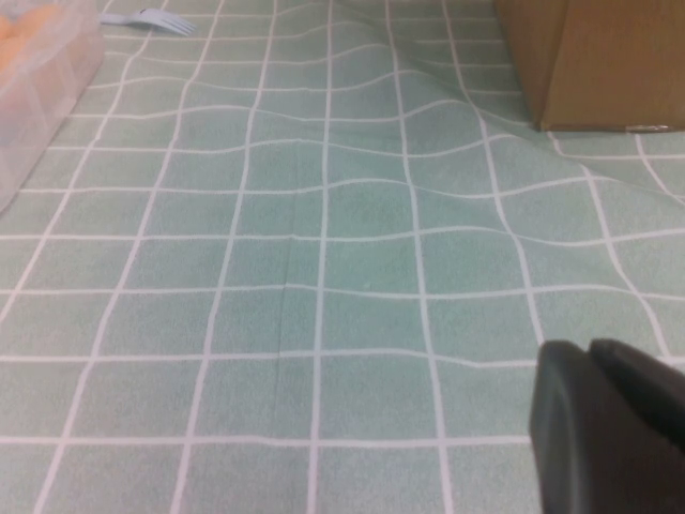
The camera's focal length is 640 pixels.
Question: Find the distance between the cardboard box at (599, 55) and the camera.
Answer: It's 30.9 centimetres away.

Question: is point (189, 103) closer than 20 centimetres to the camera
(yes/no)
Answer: no

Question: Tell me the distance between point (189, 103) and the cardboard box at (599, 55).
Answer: I'd say 21.6 centimetres.

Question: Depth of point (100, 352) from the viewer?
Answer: The depth is 24.1 centimetres.

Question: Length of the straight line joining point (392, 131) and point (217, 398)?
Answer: approx 18.0 centimetres

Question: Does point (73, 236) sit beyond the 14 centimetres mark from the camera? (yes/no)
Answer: yes

